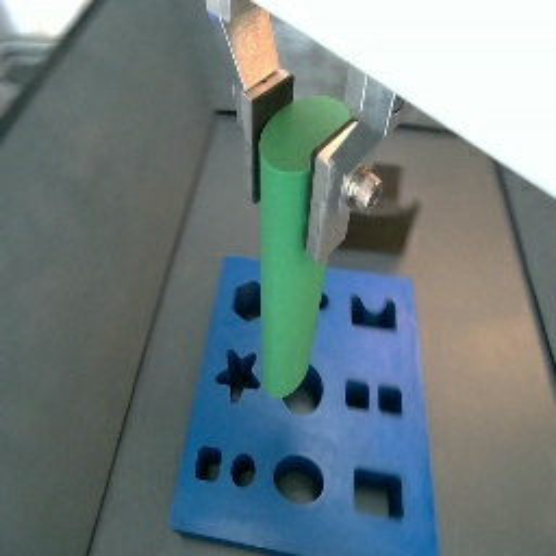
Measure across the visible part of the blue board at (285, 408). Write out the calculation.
Physical span ~ 22.5 cm
Edge pixels: (195, 398), (424, 424)
Span in the image = sqrt((424 - 195)**2 + (424 - 398)**2) = 230 px
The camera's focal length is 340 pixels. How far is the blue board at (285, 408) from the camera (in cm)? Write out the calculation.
Distance = focal length * physical span / span in the image = 340 * 22.5 / 230 = 33.3 cm
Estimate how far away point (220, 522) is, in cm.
29.3
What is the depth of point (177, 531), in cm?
29.5
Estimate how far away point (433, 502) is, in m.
0.296
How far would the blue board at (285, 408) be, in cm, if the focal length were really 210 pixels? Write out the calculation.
Distance = focal length * physical span / span in the image = 210 * 22.5 / 230 = 20.5 cm
